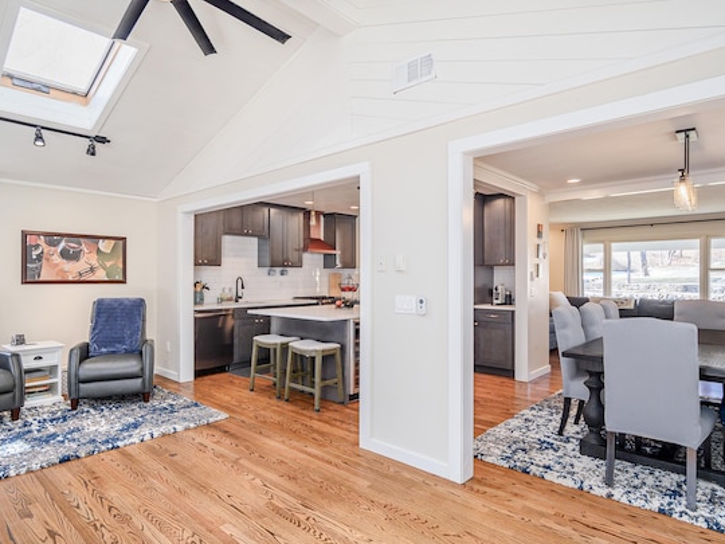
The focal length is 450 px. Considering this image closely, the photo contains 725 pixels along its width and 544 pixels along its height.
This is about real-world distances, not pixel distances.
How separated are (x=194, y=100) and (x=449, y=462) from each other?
3.82 m

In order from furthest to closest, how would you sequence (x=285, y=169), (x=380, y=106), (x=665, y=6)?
(x=285, y=169) > (x=380, y=106) > (x=665, y=6)

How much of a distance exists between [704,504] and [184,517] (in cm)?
292

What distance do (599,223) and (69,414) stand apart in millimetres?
9564

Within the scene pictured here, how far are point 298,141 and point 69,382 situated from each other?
10.4ft

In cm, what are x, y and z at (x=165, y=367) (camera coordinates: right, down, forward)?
(-259, 125, 581)

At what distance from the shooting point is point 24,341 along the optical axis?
15.4ft

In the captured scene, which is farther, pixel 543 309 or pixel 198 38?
pixel 543 309

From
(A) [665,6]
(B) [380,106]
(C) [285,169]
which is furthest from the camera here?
(C) [285,169]

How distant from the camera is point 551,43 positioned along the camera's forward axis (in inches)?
101

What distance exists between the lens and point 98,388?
4283mm

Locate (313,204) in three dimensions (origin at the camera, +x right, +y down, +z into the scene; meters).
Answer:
(-0.78, -1.06, 7.06)

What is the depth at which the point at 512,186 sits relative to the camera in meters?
5.50

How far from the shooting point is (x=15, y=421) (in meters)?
3.87

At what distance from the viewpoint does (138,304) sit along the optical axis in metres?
4.95

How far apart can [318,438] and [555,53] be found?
312 centimetres

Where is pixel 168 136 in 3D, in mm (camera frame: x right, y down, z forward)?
(-2066, -1441, 4698)

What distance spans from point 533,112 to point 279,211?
4995mm

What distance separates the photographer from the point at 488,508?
8.46ft

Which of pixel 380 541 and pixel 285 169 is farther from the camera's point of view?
pixel 285 169

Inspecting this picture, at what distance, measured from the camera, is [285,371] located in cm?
508

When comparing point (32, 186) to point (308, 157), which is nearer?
point (308, 157)

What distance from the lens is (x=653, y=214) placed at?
26.4ft
